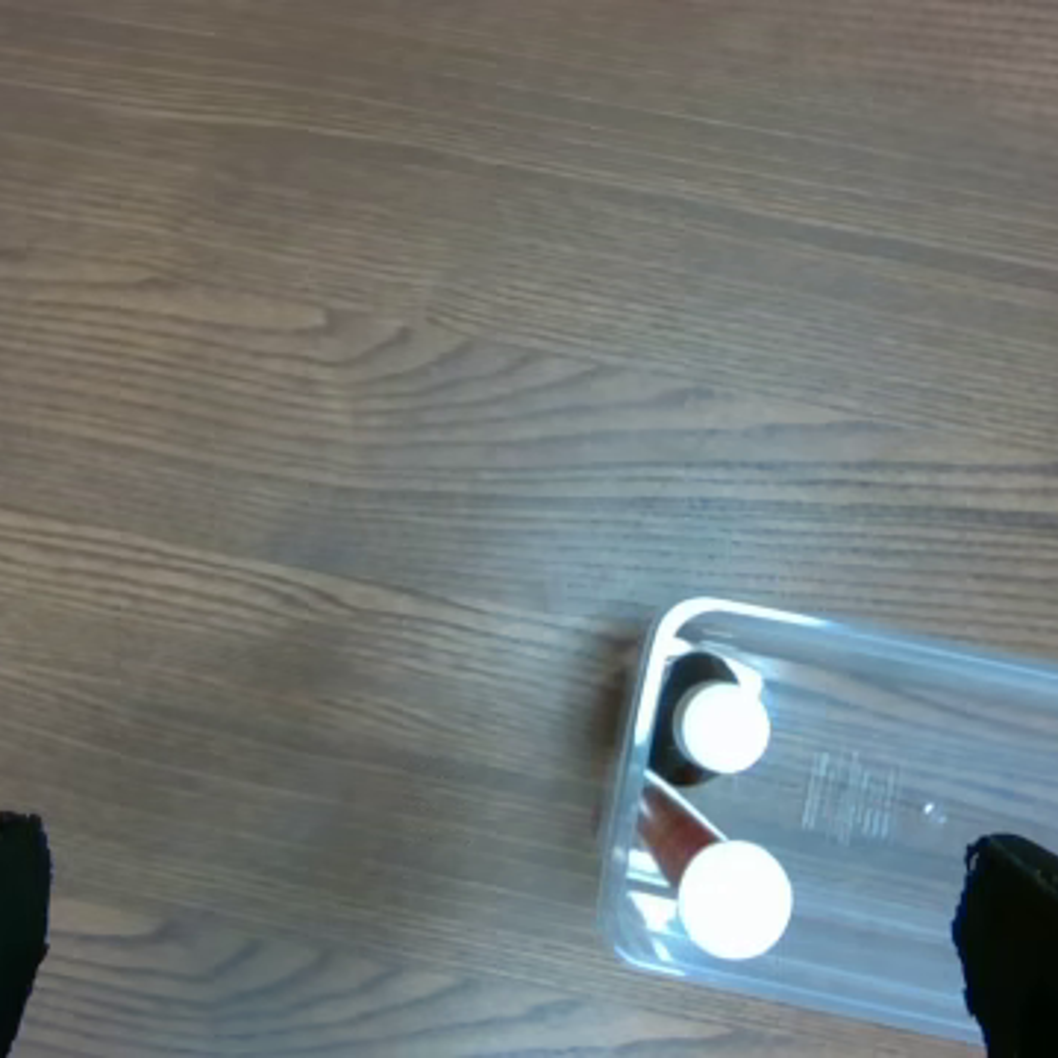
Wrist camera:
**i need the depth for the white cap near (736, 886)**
0.287 m

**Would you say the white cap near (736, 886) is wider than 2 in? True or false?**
False

